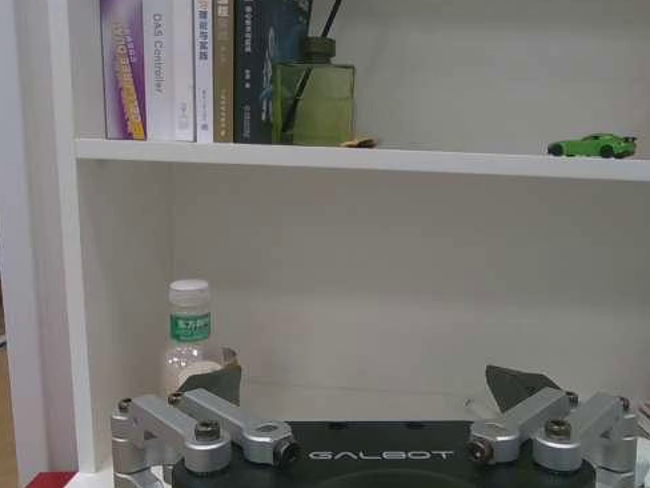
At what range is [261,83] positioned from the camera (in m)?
0.533

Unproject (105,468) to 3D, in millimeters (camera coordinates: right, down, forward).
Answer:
(-235, 241, 559)

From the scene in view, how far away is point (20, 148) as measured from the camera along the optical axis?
2.449 ft

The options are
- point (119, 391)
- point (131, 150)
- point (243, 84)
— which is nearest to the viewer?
point (131, 150)

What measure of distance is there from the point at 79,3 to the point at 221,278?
387mm

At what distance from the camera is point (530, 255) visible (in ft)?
2.345

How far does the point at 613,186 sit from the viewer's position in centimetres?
68.7

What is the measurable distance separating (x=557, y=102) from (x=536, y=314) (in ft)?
0.946

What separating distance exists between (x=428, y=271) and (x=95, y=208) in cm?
43.1

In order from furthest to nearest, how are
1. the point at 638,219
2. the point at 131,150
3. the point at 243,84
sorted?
the point at 638,219 → the point at 243,84 → the point at 131,150

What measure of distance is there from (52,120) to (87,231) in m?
0.311

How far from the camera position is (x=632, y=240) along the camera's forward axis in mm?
701

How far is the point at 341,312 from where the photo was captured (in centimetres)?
75.0

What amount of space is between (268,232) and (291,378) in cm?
21.8

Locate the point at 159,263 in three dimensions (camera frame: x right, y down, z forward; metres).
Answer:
(-0.221, 0.026, 0.705)

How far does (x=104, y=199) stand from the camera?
1.800ft

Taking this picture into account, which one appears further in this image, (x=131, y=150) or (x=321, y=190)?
(x=321, y=190)

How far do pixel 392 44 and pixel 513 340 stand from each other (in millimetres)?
439

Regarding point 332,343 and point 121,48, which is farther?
point 332,343

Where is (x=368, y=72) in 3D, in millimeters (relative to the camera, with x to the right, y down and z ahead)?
(57, -224, 691)

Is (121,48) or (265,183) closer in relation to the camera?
(121,48)

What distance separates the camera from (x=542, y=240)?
71.0 cm

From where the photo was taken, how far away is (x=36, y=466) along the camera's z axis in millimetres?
829
